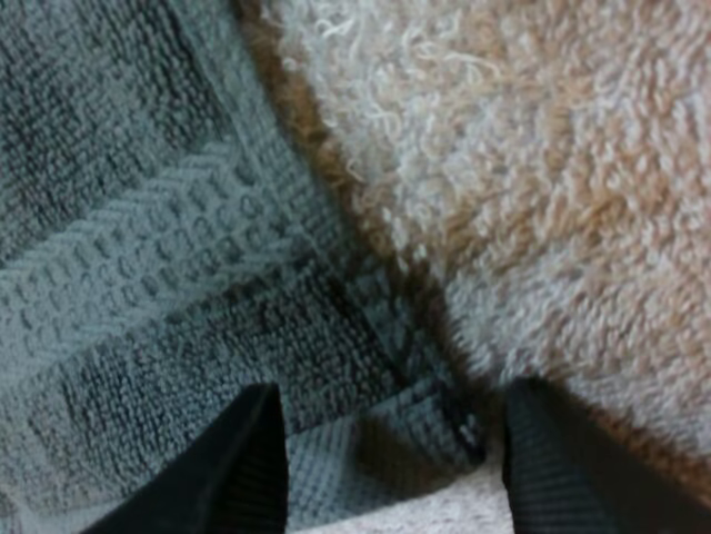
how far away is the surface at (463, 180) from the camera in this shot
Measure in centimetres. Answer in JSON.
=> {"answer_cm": 10.0}
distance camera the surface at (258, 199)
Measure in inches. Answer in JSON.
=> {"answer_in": 4.5}
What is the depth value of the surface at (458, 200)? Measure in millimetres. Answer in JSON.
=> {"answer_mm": 102}
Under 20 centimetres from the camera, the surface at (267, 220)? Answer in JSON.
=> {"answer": true}
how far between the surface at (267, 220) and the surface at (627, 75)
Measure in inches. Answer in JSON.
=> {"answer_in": 2.3}
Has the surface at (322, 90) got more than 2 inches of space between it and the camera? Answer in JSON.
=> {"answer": true}
